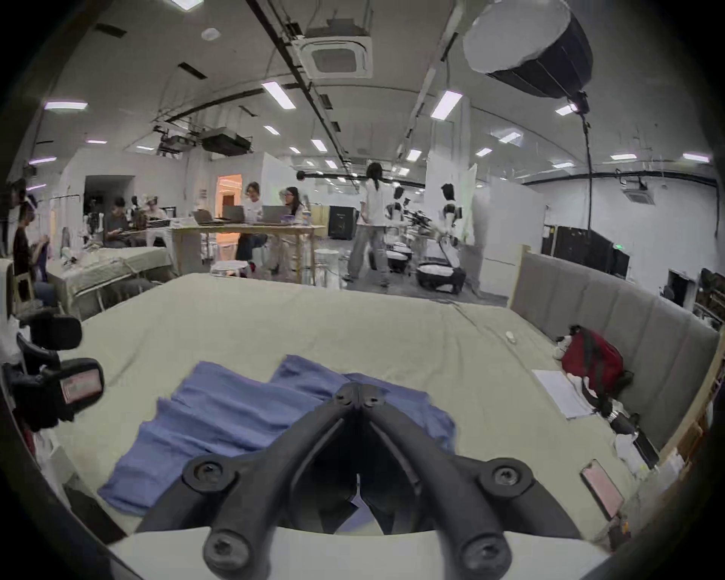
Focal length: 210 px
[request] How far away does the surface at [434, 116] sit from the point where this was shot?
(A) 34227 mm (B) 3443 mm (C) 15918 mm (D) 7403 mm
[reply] B
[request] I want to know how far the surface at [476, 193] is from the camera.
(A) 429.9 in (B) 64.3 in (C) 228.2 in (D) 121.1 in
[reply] D
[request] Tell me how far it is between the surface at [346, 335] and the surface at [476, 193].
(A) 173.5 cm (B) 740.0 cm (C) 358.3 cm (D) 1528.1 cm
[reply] C
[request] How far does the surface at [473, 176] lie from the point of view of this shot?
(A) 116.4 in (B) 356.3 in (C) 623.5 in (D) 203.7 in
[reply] A
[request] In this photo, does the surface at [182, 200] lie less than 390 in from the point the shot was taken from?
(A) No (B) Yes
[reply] B
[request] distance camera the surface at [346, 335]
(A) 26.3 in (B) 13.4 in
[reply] A
